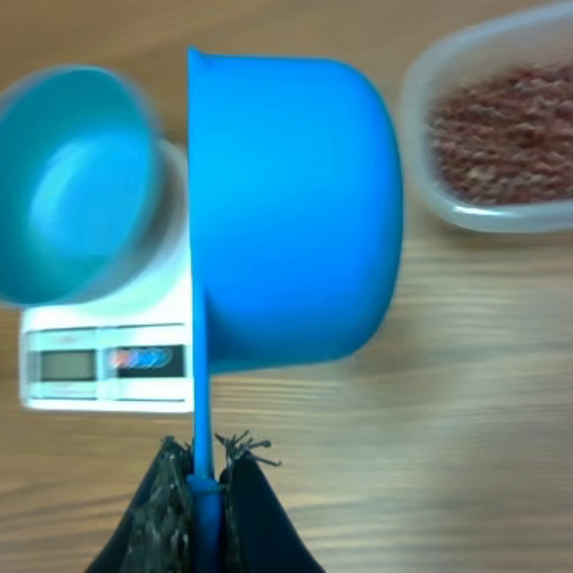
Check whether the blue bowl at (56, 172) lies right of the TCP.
No.
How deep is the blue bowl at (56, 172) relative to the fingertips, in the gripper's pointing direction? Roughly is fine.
I'd say 34 cm.
